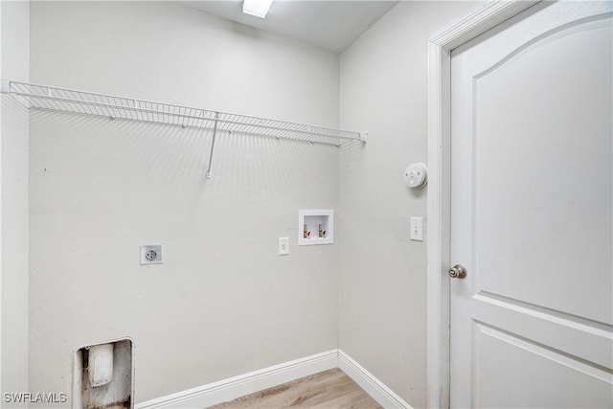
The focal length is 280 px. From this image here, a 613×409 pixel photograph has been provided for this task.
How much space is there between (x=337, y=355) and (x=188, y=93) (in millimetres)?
2065

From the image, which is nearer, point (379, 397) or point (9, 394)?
point (9, 394)

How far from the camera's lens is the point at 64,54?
4.56 ft

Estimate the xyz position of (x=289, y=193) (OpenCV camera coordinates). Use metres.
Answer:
(-0.12, -0.08, 1.94)

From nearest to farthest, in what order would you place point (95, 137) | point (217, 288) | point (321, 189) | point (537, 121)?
point (537, 121) → point (95, 137) → point (217, 288) → point (321, 189)

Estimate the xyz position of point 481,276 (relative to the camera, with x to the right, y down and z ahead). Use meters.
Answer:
(0.80, 0.33, 1.29)

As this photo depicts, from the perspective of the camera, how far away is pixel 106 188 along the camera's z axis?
1461 millimetres

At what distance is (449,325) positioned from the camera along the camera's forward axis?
1.42 metres

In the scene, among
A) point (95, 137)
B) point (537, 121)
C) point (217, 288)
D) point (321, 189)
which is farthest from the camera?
point (321, 189)

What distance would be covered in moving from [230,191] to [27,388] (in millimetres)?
1343

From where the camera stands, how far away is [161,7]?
5.22ft

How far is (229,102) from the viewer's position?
1.76m

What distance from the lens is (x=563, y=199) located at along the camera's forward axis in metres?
1.03

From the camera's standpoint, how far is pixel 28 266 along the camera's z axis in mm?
1325

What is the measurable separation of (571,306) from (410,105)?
112cm

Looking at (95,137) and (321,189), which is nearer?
(95,137)

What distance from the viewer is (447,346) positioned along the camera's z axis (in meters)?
1.42

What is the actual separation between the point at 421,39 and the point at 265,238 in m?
1.46

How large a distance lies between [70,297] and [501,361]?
205cm

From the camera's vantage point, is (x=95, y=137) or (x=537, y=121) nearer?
(x=537, y=121)

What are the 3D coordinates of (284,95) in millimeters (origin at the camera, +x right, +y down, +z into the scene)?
(-147, -746, 1926)

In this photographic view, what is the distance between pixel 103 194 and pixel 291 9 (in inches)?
58.3

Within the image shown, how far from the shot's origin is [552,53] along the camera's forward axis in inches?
41.6
